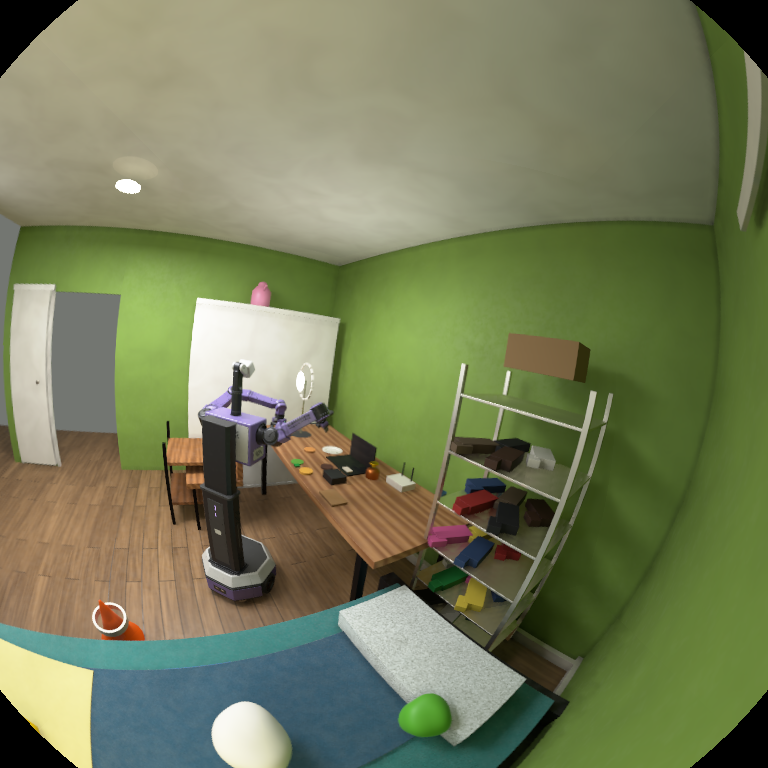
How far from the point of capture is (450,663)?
778 millimetres

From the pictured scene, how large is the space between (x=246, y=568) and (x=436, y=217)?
8.677ft

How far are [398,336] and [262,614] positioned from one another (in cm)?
242.3

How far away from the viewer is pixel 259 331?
2.717 m

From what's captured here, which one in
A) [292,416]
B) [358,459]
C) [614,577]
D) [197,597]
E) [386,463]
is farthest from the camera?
[292,416]

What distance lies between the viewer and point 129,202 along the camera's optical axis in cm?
143.3

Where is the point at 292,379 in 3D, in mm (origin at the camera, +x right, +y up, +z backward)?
(-967, 48, -3030)

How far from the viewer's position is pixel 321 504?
1.645m

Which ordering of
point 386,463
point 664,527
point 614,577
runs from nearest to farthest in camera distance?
point 664,527 < point 614,577 < point 386,463

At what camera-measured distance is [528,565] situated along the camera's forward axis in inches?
48.88

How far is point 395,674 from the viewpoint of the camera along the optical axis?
721mm

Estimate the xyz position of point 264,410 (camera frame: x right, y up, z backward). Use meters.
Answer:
(-1.243, -0.276, -2.902)

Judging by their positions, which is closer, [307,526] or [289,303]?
[307,526]

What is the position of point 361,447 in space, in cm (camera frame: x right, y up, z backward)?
(-18.2, -51.3, -235.2)

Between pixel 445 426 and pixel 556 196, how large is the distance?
5.519 ft

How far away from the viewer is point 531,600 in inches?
48.97

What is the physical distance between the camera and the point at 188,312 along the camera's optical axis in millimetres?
2626

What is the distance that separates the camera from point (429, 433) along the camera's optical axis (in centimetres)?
225.0

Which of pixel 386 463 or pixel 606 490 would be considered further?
pixel 386 463

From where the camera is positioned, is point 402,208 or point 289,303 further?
point 289,303

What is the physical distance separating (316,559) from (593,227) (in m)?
3.003

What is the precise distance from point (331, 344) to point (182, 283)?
1.826 metres

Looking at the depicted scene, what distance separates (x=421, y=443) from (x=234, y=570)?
166.3cm
